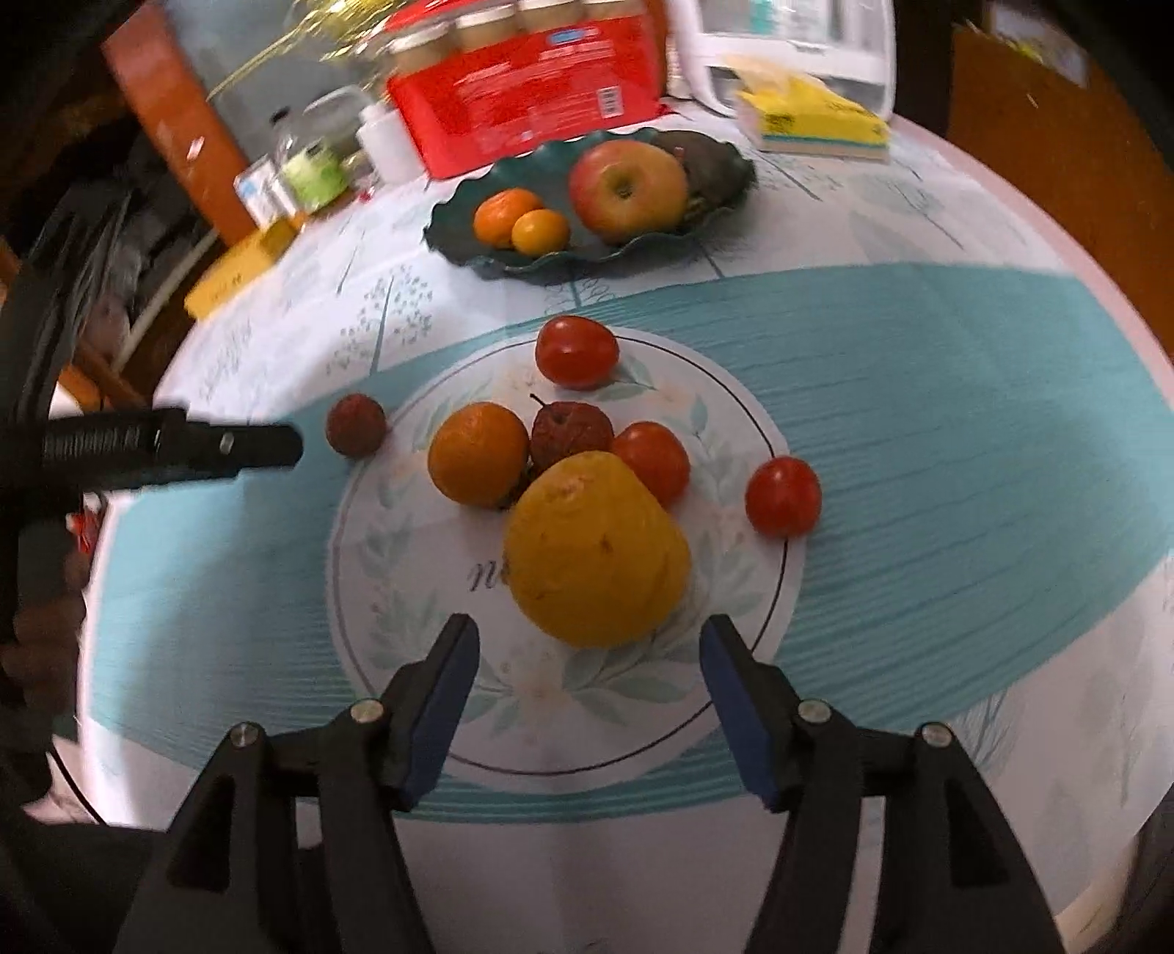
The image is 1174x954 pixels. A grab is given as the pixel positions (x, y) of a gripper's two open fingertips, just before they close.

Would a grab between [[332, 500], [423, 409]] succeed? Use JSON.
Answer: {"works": false, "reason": "slips"}

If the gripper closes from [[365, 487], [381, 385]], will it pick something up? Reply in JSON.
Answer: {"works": true}

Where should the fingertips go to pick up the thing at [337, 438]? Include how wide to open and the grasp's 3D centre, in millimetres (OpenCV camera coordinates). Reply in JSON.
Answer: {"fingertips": [[330, 474], [400, 398]], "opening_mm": 53, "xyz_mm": [-115, -36, 208]}

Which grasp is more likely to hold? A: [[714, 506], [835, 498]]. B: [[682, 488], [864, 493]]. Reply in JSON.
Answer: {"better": "A", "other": "blocked"}

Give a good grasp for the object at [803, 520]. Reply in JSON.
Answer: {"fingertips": [[716, 485], [839, 536]]}

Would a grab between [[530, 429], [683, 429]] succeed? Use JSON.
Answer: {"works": false, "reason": "misses"}

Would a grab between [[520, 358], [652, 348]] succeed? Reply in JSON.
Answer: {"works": true}

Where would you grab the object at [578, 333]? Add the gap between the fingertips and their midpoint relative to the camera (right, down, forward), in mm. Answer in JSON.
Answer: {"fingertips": [[506, 359], [670, 359]], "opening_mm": 79, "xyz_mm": [-2, -67, 197]}

